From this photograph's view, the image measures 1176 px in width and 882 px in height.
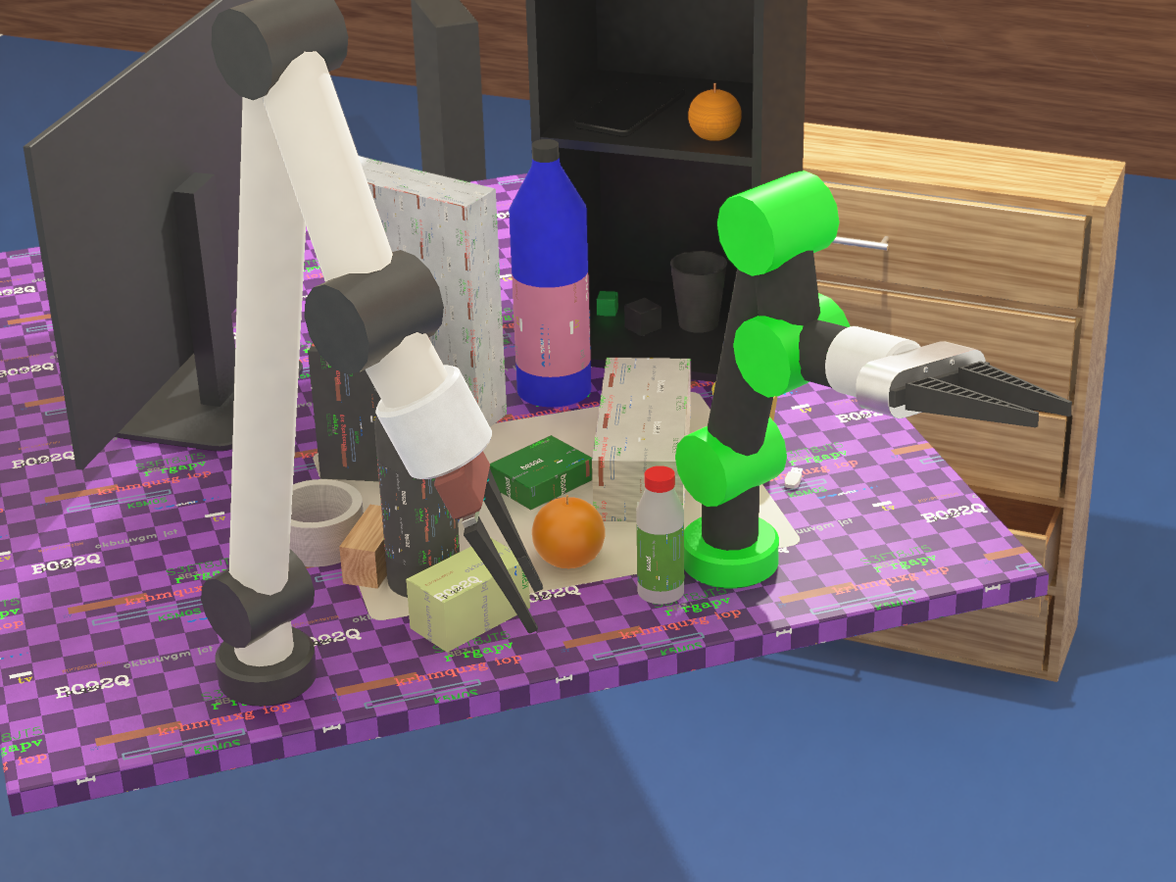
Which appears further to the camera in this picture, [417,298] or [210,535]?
[210,535]

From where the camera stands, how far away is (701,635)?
217.3 cm

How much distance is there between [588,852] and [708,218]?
105.3cm

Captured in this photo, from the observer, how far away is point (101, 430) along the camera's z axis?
7.740 feet

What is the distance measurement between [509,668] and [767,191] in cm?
52.2

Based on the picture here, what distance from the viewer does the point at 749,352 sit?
2.066m

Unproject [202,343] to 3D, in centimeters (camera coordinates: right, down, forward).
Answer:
(-44.3, -11.2, 254.0)

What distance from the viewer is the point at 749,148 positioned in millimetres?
2486

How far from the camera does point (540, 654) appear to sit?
7.063ft

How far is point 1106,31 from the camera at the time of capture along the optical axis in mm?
5271

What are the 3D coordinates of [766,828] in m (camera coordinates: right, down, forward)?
(0.270, 0.586, 3.339)

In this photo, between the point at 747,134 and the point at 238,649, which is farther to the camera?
the point at 747,134

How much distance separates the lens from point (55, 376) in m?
2.674

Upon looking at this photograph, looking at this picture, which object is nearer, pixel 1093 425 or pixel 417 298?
pixel 417 298

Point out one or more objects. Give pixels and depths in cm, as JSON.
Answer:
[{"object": "plug", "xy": [793, 478], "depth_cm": 241.1}, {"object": "box", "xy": [541, 471], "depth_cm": 239.6}]

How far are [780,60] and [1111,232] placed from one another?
1025 mm

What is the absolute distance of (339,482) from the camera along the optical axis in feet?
7.705

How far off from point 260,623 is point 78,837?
1468 millimetres
